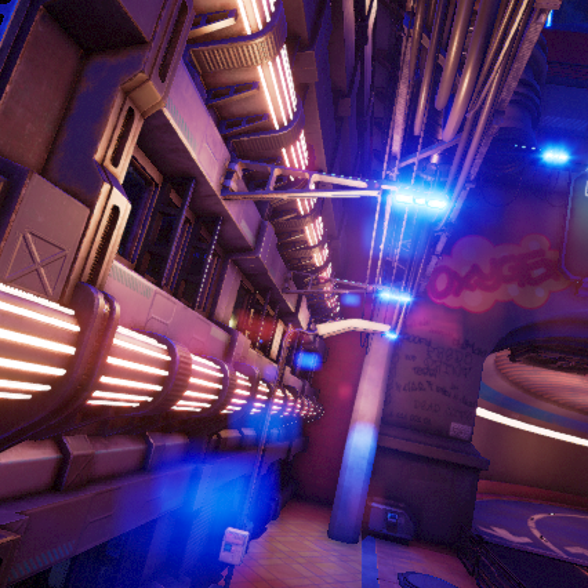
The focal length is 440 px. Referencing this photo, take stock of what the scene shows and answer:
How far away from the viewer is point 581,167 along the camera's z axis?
24.2m

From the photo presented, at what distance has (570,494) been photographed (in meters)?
50.3

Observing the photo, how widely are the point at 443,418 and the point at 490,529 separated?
1085cm

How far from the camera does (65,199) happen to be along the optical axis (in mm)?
3329

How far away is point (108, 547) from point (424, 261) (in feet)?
36.0

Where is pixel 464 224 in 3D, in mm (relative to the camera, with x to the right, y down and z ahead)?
(8737, -3492, 22107)

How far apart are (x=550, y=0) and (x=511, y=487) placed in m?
52.1

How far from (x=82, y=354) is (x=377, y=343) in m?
17.0

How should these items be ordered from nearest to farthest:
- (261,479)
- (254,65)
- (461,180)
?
(254,65)
(461,180)
(261,479)

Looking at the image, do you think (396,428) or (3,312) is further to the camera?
(396,428)

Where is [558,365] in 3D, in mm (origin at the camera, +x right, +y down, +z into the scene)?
(18114, 4893, 28424)

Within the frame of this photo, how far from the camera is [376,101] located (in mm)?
15691

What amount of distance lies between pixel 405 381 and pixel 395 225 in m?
9.52

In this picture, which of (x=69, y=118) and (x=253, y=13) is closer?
(x=69, y=118)

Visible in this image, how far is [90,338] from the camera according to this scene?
3376 millimetres

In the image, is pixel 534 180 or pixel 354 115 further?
pixel 534 180

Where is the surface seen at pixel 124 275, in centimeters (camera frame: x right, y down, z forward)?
(-172, -17, 476)

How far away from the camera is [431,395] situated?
65.6 feet

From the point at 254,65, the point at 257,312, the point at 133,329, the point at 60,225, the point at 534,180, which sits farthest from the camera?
the point at 534,180

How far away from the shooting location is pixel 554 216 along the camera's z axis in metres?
21.5

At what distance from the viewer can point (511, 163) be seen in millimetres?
19908

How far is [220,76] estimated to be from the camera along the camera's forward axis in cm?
652

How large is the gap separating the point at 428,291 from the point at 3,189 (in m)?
20.2
